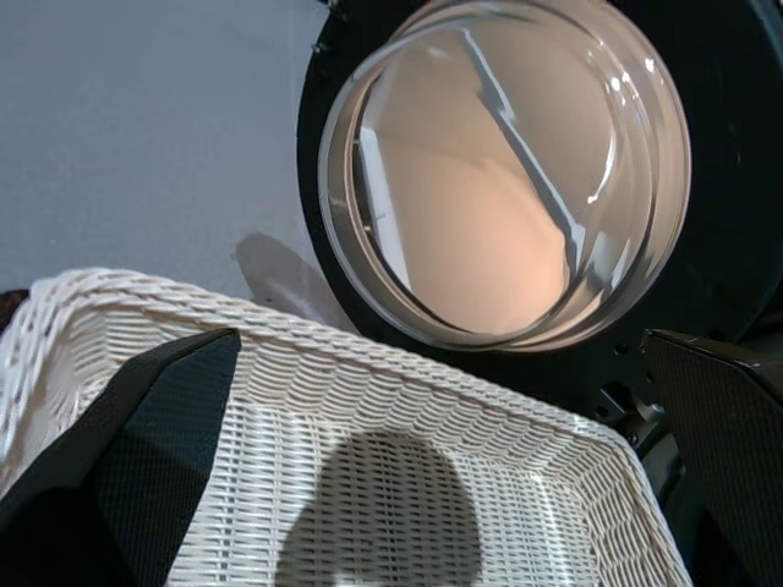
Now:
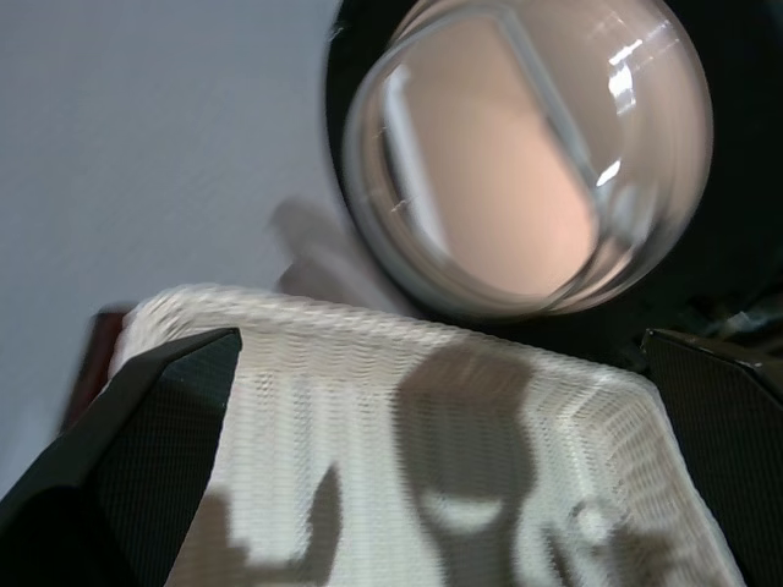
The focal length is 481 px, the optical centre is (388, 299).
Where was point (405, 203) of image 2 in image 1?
[373, 223]
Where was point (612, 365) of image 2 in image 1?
[583, 415]
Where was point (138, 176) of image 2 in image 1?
[93, 193]
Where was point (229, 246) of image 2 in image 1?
[183, 273]
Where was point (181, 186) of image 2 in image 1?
[139, 208]
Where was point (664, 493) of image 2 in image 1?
[640, 563]
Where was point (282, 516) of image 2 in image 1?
[191, 567]
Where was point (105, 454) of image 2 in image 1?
on the gripper
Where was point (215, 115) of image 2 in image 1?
[186, 143]
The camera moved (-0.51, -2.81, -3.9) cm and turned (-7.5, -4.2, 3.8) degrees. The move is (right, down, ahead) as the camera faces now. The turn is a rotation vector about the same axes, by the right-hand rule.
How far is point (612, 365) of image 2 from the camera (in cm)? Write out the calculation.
Same point in image 1: (583, 415)
Lens distortion: small
Without the rotation = (583, 415) rotated by (7.5, 4.2, -3.8) degrees = (626, 338)
Parallax in y = 338 - 365 = -27 px
Pixels from centre = 338 - 299 = 39 px
Depth = (focal length × move down - pixels from centre × move ahead) / parallax = (481 × (-2.81) - 39 × (-3.9)) / (-27) = (-1351.61 - (-152.1)) / (-27) = -1199.51 / (-27) = 44.4 cm
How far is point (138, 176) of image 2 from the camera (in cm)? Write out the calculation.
Same point in image 1: (93, 193)
Lens distortion: small
Without the rotation = (93, 193) rotated by (7.5, 4.2, -3.8) degrees = (122, 150)
Parallax in y = 150 - 176 = -26 px
Pixels from centre = 150 - 299 = -149 px
Depth = (focal length × move down - pixels from centre × move ahead) / parallax = (481 × (-2.81) - (-149) × (-3.9)) / (-26) = (-1351.61 - 581.1) / (-26) = -1932.71 / (-26) = 74.3 cm
